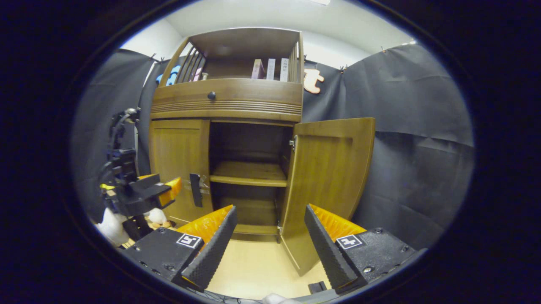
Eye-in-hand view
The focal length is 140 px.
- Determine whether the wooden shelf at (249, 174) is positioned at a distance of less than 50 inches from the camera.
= Yes.
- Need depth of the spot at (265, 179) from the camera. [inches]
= 18.5
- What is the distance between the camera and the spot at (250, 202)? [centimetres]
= 74.8
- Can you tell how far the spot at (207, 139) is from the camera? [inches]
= 15.3
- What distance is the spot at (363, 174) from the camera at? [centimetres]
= 15.8
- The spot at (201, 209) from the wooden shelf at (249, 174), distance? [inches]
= 9.9
